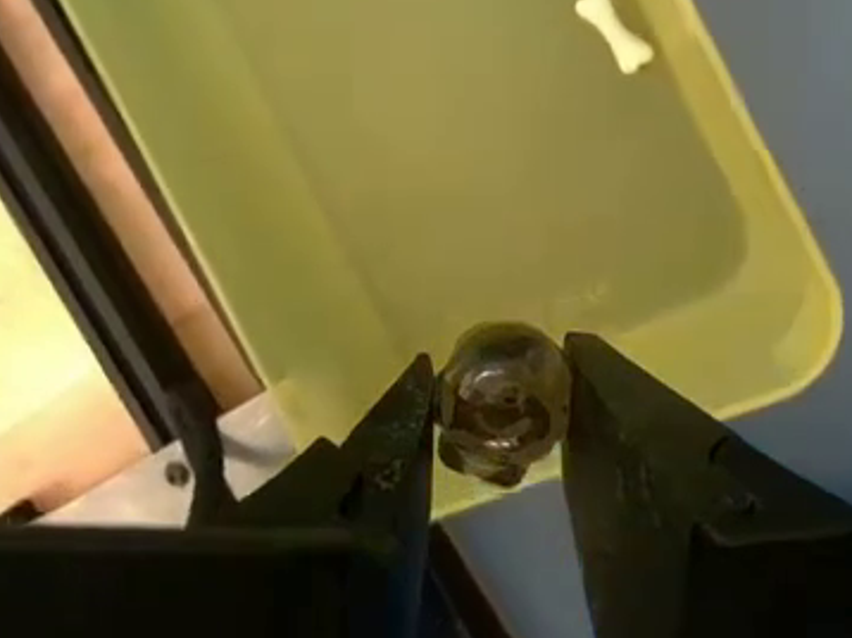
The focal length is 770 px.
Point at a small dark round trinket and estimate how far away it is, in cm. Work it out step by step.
Location: (500, 401)
Edge pixels: (500, 486), (507, 322)
Apparent size = sqrt((507 - 500)**2 + (486 - 322)**2) = 164 px
Real size ~ 2.1 cm
Distance = focal length * real size / apparent size = 770 * 2.1 / 164 = 9.9 cm
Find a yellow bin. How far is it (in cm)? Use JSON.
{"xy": [339, 91], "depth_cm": 24.0}
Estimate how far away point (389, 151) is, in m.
0.24
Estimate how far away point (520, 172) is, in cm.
22.7
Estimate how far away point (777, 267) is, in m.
0.20
